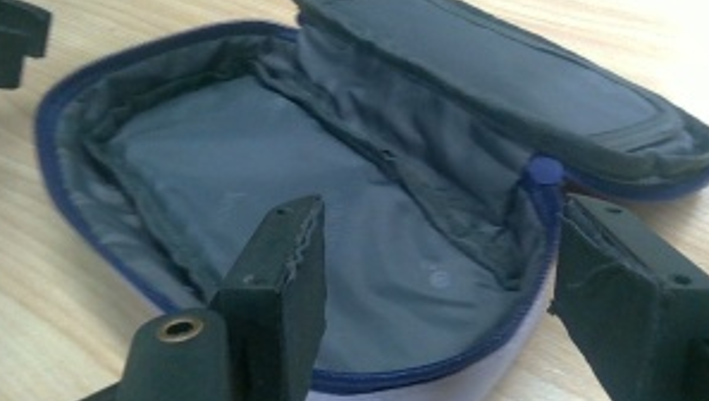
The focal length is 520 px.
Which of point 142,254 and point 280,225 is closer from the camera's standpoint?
point 280,225

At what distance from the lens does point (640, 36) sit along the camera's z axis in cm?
28.6

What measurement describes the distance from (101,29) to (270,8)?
0.114 meters

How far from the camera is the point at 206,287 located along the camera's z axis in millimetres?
195

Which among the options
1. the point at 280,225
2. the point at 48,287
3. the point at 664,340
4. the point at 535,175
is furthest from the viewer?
the point at 48,287

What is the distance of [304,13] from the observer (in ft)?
0.905

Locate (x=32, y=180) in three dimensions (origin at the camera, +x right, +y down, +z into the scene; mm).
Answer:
(-157, -10, 266)

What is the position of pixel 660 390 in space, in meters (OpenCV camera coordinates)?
(0.044, 0.027, 0.070)

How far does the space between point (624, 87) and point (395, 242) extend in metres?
0.129

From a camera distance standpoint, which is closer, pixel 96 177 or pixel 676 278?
pixel 676 278

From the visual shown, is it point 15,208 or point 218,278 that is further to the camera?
point 15,208

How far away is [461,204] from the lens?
205 millimetres

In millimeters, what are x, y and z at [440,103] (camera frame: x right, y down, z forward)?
(36, -40, 213)

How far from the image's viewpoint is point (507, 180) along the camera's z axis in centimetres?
18.7

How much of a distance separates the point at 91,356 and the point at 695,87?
300mm

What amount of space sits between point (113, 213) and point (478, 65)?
0.537 ft

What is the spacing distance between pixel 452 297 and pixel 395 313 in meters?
0.021

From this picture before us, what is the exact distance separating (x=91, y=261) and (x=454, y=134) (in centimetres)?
16.0

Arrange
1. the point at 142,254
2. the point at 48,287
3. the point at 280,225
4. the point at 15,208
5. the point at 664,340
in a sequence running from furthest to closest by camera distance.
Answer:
the point at 15,208 → the point at 48,287 → the point at 142,254 → the point at 280,225 → the point at 664,340

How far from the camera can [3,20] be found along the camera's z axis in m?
0.255

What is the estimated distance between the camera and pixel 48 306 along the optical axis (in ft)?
0.699

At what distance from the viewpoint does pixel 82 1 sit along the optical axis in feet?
1.290

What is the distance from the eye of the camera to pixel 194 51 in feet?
0.883
